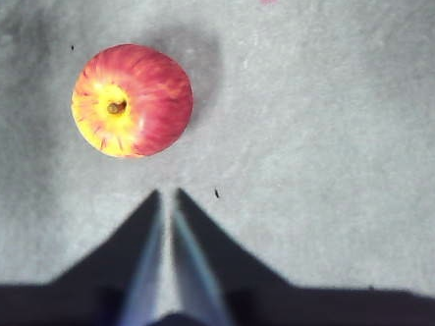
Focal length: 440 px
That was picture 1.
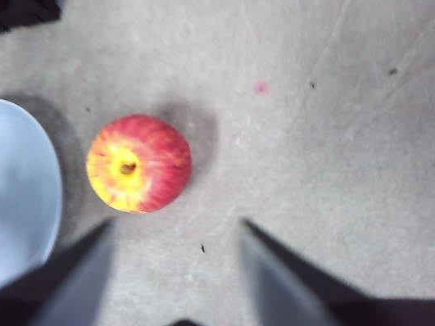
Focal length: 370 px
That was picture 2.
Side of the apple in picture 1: left.
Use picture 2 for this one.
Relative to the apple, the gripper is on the right.
